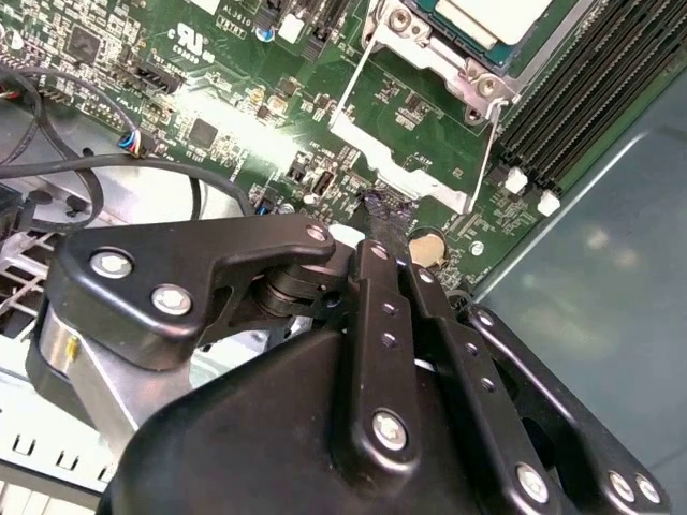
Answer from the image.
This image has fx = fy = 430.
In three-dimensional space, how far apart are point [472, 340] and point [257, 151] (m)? 0.14 m
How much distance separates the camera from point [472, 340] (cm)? 10 cm
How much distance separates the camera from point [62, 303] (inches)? 3 in
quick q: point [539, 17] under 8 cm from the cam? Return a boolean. False
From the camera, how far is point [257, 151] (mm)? 201 mm
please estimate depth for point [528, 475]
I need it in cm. 7 cm
